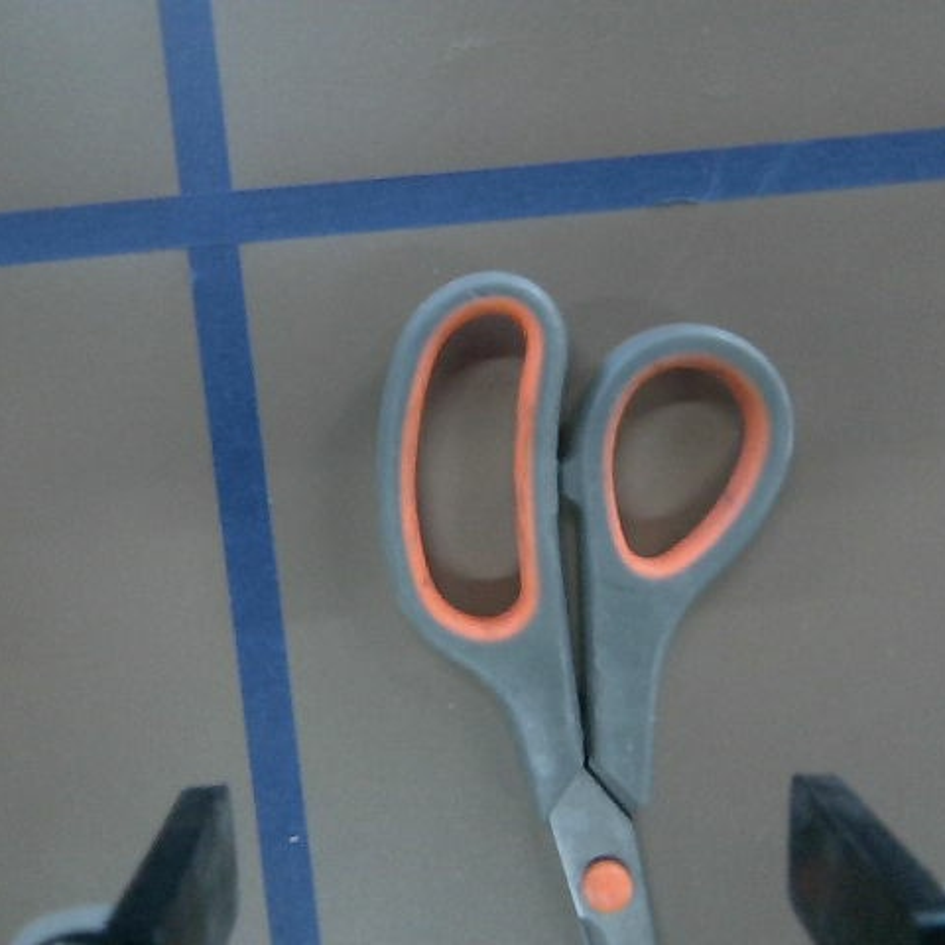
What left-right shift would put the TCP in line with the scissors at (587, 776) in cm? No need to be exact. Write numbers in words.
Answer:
Right by two centimetres
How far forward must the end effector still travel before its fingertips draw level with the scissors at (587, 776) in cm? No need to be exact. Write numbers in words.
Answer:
Two centimetres
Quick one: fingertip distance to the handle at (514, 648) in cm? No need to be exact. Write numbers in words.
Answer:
Three centimetres
